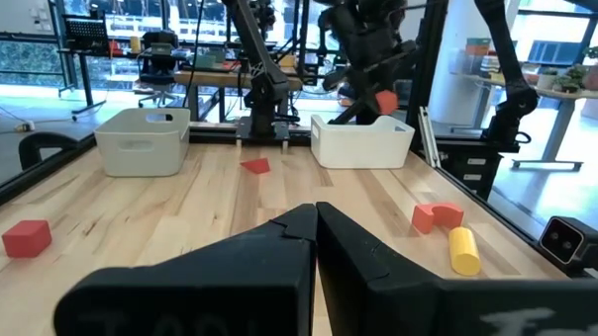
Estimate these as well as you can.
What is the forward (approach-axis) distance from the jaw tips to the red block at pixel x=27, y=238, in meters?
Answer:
0.200 m
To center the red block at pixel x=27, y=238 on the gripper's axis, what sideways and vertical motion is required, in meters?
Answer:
left: 0.292 m; down: 0.143 m
